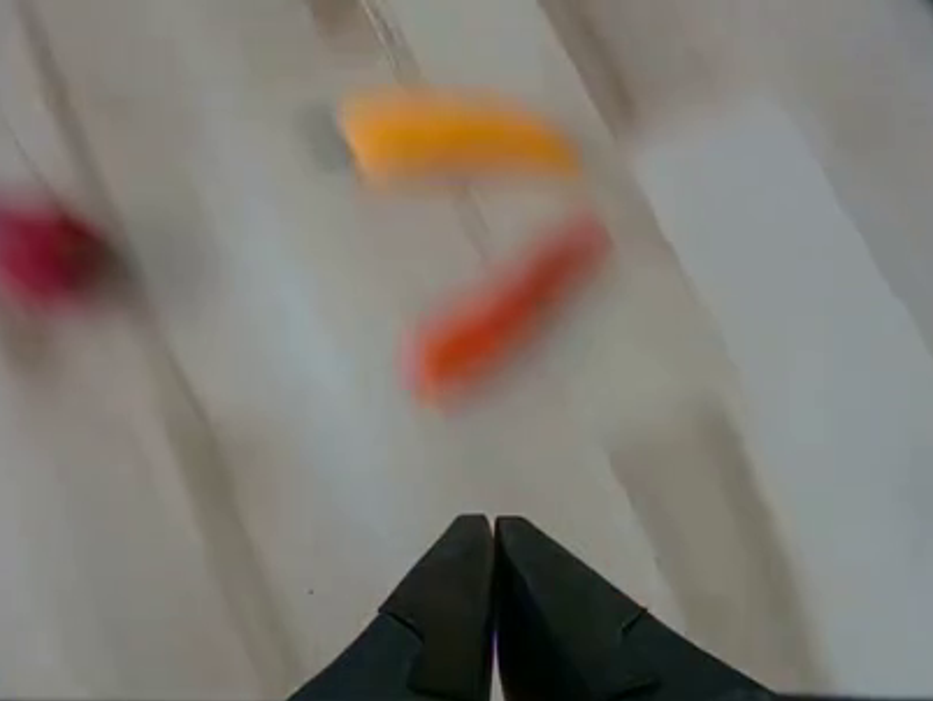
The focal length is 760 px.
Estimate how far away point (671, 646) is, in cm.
6.7
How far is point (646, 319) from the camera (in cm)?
18.1
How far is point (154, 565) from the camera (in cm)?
17.4
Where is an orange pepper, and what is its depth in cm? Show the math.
Location: (456, 135)
Opposite edges: (345, 137), (553, 129)
Size in pixels = sqrt((553 - 345)**2 + (137 - 129)**2) = 208 px
True size ~ 5.2 cm
Distance from the camera = focal length * true size / size in pixels = 760 * 5.2 / 208 = 19.0 cm
